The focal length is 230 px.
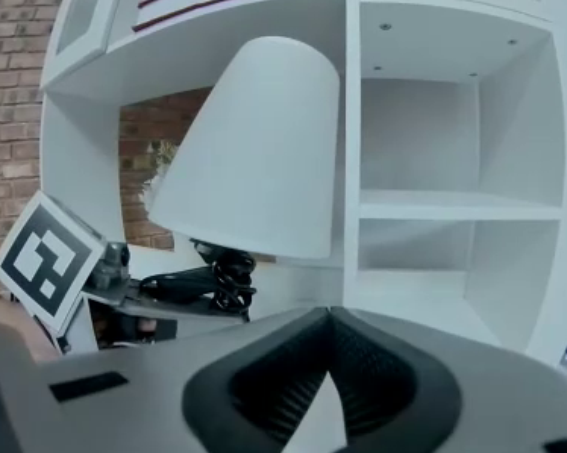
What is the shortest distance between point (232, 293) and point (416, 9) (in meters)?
0.35

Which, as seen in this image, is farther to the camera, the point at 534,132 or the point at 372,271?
the point at 372,271

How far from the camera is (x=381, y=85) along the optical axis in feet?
1.43

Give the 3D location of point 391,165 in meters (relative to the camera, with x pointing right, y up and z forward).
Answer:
(0.247, 0.138, 0.472)

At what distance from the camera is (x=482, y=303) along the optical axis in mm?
326

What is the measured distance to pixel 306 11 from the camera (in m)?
0.21

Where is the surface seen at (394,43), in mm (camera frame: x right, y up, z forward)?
(146, 258, 234)

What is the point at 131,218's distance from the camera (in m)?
0.77

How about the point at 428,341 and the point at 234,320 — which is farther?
the point at 234,320

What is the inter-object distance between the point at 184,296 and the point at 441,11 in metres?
0.39

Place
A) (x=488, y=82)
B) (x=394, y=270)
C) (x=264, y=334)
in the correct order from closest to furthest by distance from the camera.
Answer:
1. (x=264, y=334)
2. (x=488, y=82)
3. (x=394, y=270)

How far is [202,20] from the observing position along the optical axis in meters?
0.24

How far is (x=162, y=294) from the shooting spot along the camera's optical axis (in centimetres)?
19.1

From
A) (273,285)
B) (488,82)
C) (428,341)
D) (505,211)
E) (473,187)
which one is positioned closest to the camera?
(428,341)

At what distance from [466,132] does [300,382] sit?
51.2 centimetres

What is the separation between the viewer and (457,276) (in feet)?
1.33

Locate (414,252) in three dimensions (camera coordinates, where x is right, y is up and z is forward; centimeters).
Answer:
(34.6, -7.7, 54.8)

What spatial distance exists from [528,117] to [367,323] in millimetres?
367

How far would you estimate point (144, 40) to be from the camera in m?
0.27

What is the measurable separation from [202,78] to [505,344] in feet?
2.51

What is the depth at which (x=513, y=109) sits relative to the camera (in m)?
0.21

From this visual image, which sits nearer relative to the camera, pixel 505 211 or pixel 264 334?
pixel 264 334

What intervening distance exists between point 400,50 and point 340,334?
1.224 ft
